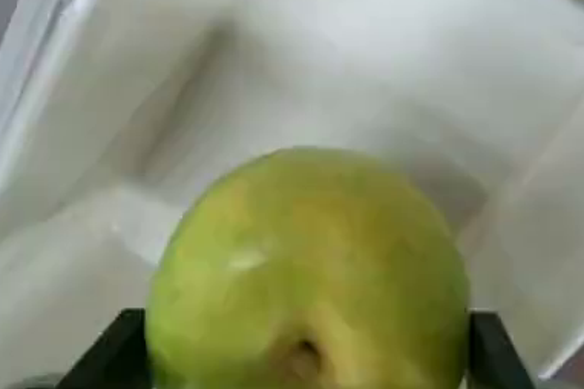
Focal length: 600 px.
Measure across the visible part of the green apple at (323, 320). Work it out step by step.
Physical span ≈ 7.2 cm
Edges: (146, 320), (468, 320)
Span in the image = 468 − 146 = 322 px
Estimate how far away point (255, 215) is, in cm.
12.4
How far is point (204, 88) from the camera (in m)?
0.240
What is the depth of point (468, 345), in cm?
13.7
